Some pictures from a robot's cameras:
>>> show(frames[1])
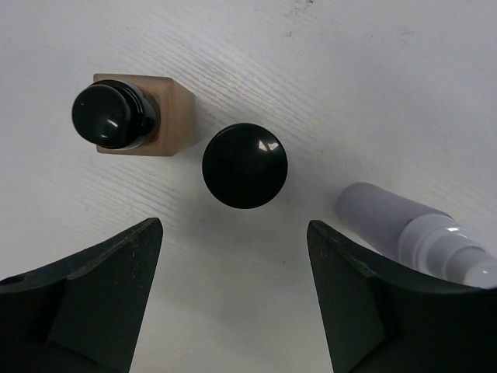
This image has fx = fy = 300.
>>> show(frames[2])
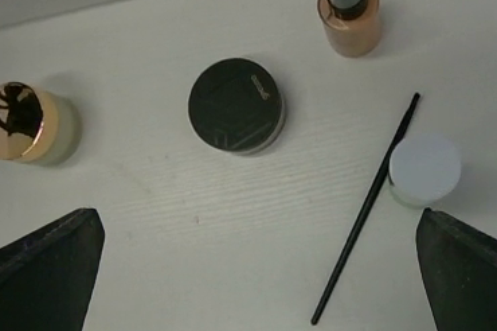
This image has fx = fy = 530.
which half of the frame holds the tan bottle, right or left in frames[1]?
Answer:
left
